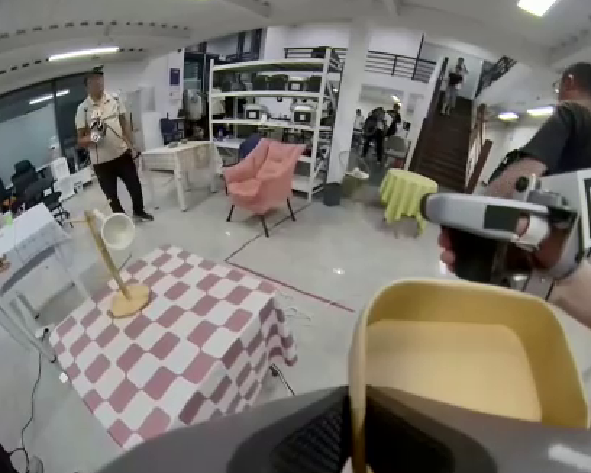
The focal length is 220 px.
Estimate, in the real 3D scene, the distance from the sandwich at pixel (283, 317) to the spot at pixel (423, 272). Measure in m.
I can't tell, because I don't see any sandwich.
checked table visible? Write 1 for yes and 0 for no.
1
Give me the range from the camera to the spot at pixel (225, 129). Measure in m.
Depth: 3.93 meters.
